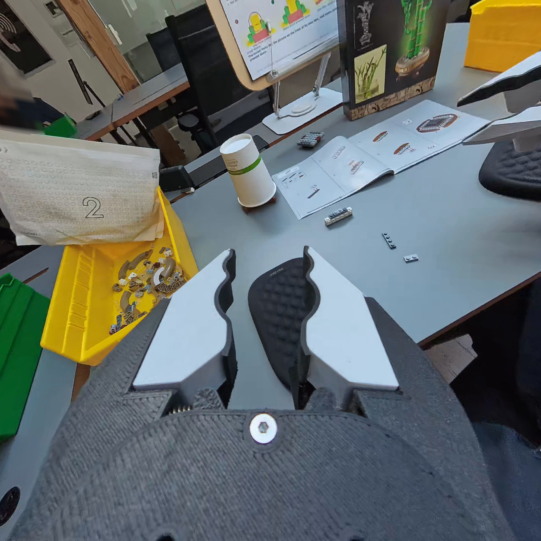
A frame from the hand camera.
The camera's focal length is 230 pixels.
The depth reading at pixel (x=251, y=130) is 72.9 cm.
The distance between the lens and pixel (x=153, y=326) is 8.0 cm.
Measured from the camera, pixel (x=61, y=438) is 5.2 cm away.
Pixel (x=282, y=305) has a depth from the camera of 31.8 cm.
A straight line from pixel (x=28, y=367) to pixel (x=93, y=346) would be 16.0 cm long.
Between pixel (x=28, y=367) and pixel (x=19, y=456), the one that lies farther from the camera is pixel (x=28, y=367).
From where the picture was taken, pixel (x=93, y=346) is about 36.0 cm away.
